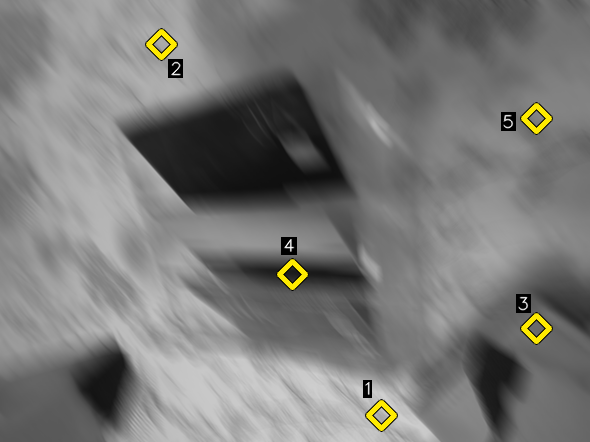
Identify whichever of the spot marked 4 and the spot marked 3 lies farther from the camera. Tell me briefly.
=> The spot marked 4 is the more distant one.
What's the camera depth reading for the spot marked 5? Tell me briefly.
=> Approximately 0.124 m.
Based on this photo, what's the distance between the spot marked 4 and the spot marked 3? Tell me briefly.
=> Just about 0.090 m.
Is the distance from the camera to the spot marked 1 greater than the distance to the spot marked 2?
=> No
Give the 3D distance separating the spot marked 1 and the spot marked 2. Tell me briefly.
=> Around 0.240 m.
